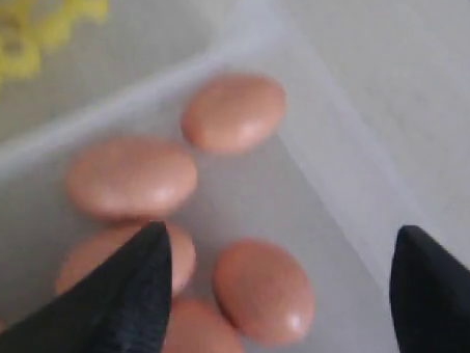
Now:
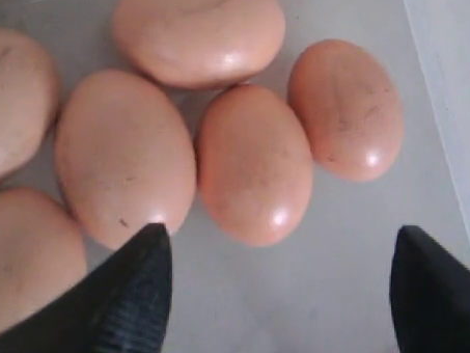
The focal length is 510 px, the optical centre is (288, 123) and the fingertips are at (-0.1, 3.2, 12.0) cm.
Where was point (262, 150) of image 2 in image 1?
out of view
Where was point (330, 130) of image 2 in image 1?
[251, 315]
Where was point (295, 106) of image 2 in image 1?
[220, 302]
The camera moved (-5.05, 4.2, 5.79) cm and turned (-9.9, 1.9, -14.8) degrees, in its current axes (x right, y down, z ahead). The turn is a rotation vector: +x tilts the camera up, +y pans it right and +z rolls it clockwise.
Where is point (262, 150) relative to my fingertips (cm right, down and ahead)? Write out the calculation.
Same point in image 1: out of view, so can't triangulate
Depth by eye ≈ 18.0 cm
Right of the camera = (x − centre x) × depth / focal length = (262 − 288) × 18.0 / 510 = -0.9 cm
Down from the camera = (y − centre y) × depth / focal length = (150 − 123) × 18.0 / 510 = 1.0 cm
Offset = (right, down, depth) − fingertips = (-0.9, 1.0, 18.0) − (-0.1, 3.2, 12.0) = (-0.8, -2.2, 6.0) cm
If I closed now, would that point be between the fingertips? no
